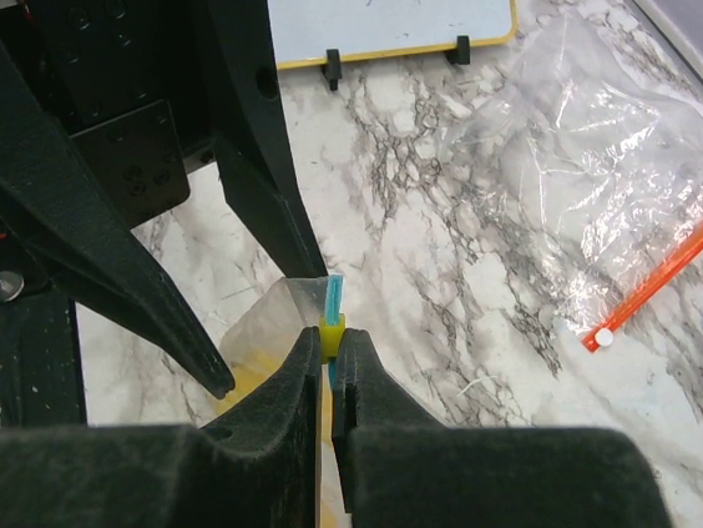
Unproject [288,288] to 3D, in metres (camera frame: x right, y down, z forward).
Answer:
(-0.023, 0.009, 0.183)

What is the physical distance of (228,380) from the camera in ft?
0.493

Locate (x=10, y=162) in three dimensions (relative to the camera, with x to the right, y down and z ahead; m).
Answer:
(-0.081, -0.024, 0.117)

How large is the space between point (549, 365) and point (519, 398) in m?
0.042

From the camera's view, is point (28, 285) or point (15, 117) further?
point (28, 285)

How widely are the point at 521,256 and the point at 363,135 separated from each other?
20.4 centimetres

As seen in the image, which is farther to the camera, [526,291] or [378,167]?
[378,167]

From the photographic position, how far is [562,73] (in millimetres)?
571

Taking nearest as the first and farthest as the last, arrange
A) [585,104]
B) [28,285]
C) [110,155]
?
[110,155] → [28,285] → [585,104]

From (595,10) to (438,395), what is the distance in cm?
54.3

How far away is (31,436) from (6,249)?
0.498m

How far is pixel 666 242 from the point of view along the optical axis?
0.471 meters

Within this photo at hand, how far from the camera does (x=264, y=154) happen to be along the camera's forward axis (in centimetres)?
15.4

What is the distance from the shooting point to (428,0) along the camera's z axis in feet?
1.763

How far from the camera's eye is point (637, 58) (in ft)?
1.932

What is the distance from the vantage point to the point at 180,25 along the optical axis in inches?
5.84

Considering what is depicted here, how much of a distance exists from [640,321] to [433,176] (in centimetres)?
23.5

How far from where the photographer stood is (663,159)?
519mm

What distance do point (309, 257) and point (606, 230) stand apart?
40.8 centimetres

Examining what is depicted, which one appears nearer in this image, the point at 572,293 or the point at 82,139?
the point at 82,139

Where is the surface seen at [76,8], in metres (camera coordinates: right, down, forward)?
(-0.070, -0.065, 0.126)

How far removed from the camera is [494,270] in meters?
0.453

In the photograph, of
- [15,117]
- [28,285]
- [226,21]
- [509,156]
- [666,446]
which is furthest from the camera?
[509,156]
